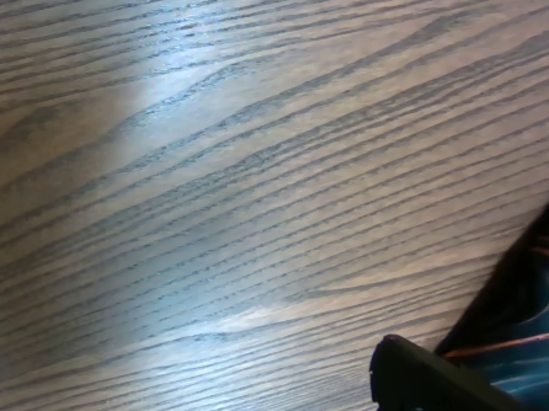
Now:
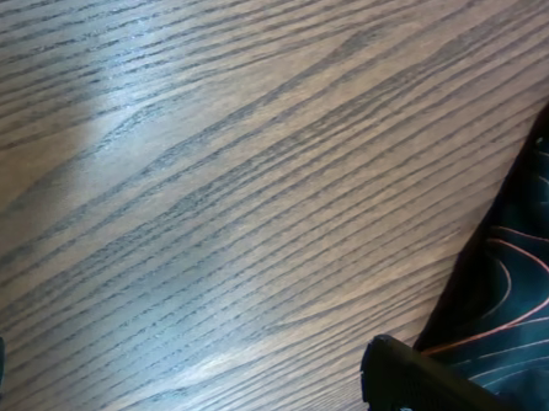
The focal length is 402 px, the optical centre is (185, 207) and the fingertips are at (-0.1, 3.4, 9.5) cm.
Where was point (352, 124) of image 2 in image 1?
[421, 107]
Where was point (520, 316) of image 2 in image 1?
out of view
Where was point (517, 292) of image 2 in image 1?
out of view
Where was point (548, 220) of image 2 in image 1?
out of view
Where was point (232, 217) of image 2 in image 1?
[293, 179]
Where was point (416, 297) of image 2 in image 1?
[457, 288]
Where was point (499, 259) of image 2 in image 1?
[546, 269]
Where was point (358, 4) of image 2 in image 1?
out of view
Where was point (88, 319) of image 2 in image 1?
[150, 253]
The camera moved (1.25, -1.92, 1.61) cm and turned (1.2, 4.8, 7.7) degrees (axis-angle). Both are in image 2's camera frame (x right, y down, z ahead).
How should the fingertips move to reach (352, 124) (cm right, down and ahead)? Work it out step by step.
In image 1: (421, 107)
Lens distortion: small
Corrected for the turn = (421, 107) rotated by (-1.2, -4.8, -7.7) degrees = (363, 93)
Parallax in y = 93 - 124 = -31 px
Pixels from centre = 93 - 207 = -114 px
Depth = (focal length × move down - pixels from centre × move ahead) / parallax = (402 × (-1.92) - (-114) × 1.61) / (-31) = (-771.84 - (-183.54)) / (-31) = -588.3 / (-31) = 19.0 cm
Right of the camera = (x - centre x) × depth / focal length = (352 - 185) × 19.0 / 402 = 7.9 cm
Down from the camera = (y - centre y) × depth / focal length = (124 - 207) × 19.0 / 402 = -3.9 cm
From the fingertips = (right, down, depth) - fingertips = (7.9, -3.9, 19.0) - (-0.1, 3.4, 9.5) = (8.0, -7.3, 9.5) cm
Between the fingers? no
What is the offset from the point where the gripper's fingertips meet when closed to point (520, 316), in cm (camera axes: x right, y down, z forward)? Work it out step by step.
In image 1: out of view, so can't triangulate
Depth ≈ 22.6 cm
Right of the camera ≈ 19.1 cm
Down from the camera ≈ 6.2 cm
From the fingertips = (right, down, depth) - fingertips = (19.1, 6.2, 22.6) - (-0.1, 3.4, 9.5) = (19.2, 2.8, 13.1) cm
Between the fingers? no
